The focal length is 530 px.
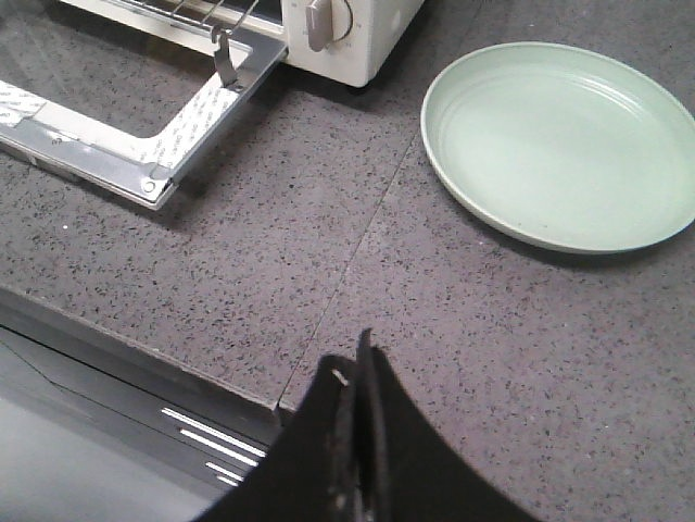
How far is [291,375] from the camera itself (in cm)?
29.5

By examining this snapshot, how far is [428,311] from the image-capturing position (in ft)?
1.05

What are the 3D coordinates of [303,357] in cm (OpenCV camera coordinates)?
(-2.3, 6.1, 30.1)

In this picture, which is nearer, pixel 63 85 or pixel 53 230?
pixel 53 230

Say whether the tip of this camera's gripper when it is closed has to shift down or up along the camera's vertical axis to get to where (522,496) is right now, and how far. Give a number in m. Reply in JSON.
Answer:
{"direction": "down", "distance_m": 0.090}

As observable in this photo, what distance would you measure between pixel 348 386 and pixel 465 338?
0.749 ft

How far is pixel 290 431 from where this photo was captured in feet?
0.27

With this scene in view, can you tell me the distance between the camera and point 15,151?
371mm

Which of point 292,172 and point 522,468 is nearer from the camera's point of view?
point 522,468

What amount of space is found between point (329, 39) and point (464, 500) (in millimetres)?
339

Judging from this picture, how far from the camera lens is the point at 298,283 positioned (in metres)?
0.33

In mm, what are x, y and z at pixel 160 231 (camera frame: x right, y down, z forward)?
(-118, -11, 345)

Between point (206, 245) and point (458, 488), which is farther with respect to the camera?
point (206, 245)

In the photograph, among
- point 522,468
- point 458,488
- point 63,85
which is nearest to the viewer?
point 458,488

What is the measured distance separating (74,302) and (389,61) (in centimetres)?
30.2

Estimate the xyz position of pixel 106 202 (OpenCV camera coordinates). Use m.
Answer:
(-0.157, -0.030, 0.356)

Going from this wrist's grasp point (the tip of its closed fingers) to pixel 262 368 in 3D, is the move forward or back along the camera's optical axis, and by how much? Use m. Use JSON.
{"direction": "forward", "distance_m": 0.180}

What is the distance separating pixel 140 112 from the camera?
40.3 cm

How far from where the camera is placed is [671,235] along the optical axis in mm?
323

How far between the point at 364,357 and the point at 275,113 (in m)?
0.33

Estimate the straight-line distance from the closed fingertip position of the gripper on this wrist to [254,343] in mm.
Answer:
197

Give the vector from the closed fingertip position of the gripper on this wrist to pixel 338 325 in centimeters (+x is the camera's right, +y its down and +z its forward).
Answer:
(-0.6, 1.3, 19.7)

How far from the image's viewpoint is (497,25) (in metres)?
0.48

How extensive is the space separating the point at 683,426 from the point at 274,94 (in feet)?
1.14

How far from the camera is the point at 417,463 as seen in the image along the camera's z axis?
0.07 meters

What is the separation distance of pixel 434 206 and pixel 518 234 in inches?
2.50

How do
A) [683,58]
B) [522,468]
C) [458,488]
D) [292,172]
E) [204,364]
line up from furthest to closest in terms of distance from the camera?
[683,58] > [292,172] > [204,364] > [522,468] > [458,488]
